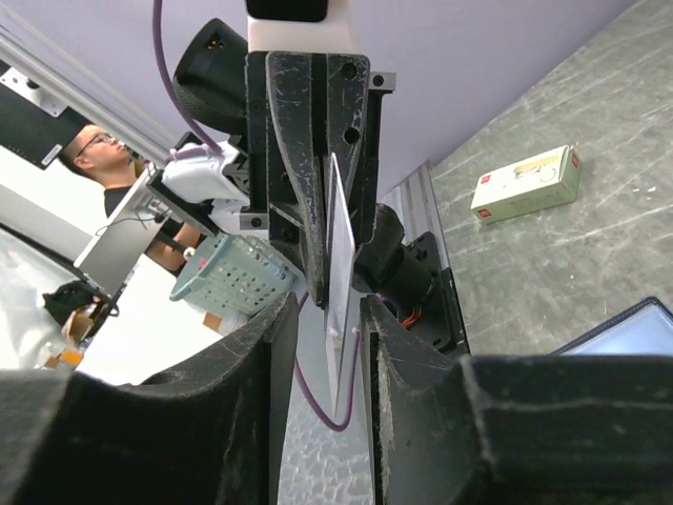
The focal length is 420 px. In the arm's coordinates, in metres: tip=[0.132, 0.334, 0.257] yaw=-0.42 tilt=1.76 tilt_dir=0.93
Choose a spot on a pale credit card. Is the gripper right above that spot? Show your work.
Pale credit card: at (341, 276)
Where the gripper would land: (335, 296)
Error right in the image ≈ 0.012 m
Error up in the image ≈ -0.008 m (measured parallel to the ground, though from here the point appears above the landing spot)
Image right, in the arm's axes = (cos(yaw), sin(yaw)) = (cos(-0.42), sin(-0.42)) = (0.913, -0.408)
Image up, in the arm's axes = (-sin(yaw), cos(yaw)) = (0.408, 0.913)
Move = error right * image right + error up * image up = 0.012 * (0.913, -0.408) + (-0.008) * (0.408, 0.913) = (0.008, -0.012) m
Target = tip + move = (0.132, 0.334) + (0.008, -0.012) = (0.140, 0.322) m
Distance to move = sqrt(0.008^2 + (-0.012)^2) = 0.014 m
Lined up (within 0.02 m)? 0.014 < 0.02, so yes
